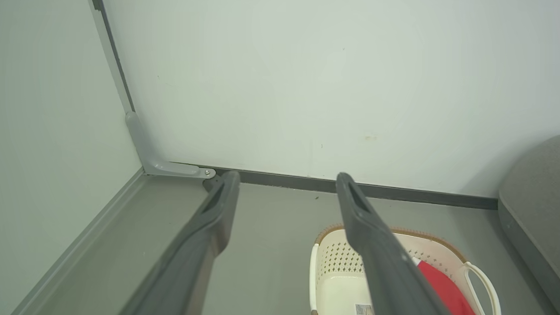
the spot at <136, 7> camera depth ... 0.54 m.
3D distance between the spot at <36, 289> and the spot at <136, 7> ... 0.61 m.
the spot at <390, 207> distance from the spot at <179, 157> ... 0.67 m.
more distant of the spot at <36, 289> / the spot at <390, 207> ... The spot at <390, 207>.
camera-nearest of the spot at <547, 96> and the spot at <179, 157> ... The spot at <547, 96>.
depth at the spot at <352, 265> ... 0.53 m.
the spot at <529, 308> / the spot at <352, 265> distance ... 0.41 m.
